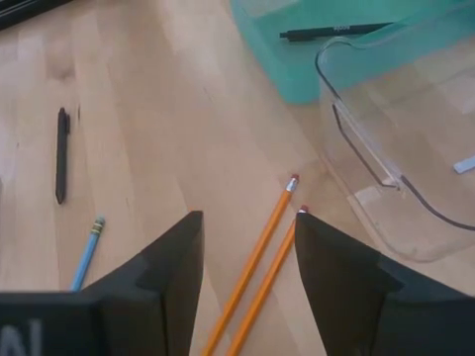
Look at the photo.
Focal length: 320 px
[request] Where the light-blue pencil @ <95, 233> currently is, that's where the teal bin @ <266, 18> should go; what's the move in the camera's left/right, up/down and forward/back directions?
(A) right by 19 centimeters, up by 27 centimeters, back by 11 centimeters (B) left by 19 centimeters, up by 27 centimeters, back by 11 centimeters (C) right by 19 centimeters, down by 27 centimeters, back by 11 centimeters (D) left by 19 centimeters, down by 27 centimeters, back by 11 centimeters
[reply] (D)
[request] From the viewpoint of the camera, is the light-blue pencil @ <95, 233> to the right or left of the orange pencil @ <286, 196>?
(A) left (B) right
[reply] (A)
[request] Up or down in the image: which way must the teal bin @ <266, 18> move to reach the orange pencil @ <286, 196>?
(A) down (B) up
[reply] (A)
